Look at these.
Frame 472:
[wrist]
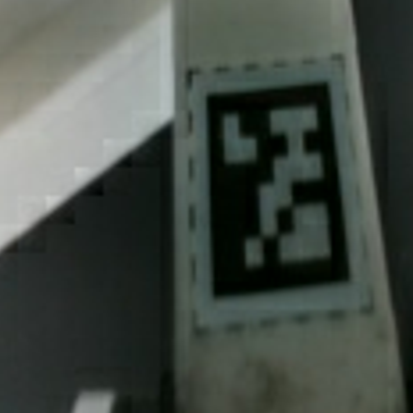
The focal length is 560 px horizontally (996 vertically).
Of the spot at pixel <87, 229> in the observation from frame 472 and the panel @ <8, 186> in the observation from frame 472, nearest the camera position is the panel @ <8, 186> in the observation from frame 472.
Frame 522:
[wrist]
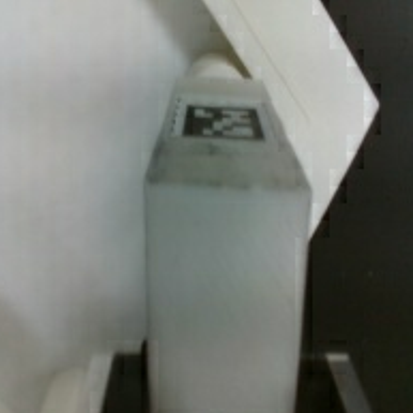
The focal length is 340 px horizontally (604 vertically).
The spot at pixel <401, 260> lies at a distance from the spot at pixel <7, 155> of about 198 mm.
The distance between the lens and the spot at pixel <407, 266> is 181 mm.
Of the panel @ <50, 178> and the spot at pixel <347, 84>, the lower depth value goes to the spot at pixel <347, 84>.
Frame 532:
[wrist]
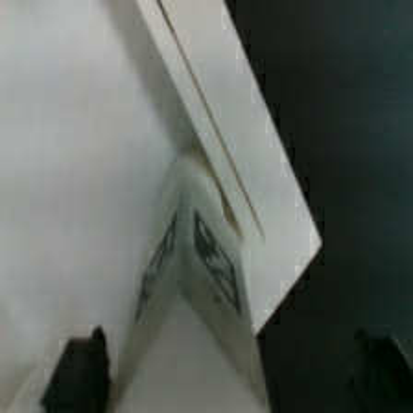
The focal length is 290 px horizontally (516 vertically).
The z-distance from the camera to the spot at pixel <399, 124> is 166 mm.
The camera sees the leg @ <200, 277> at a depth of 78 mm.
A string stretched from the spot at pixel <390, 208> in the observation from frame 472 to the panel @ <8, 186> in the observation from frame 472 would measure 191 mm.
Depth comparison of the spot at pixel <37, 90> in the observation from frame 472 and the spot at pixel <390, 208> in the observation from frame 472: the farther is the spot at pixel <390, 208> in the observation from frame 472.
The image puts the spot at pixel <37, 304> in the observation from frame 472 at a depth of 275 mm.
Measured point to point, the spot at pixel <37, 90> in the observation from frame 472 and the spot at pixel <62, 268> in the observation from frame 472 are 81 mm apart.
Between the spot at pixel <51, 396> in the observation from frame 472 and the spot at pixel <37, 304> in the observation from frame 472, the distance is 43 mm.
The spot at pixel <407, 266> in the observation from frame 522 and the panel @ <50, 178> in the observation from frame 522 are 182 mm apart.
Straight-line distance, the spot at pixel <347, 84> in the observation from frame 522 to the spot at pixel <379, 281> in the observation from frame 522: 78 mm.
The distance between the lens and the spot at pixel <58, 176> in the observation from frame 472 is 207 mm.
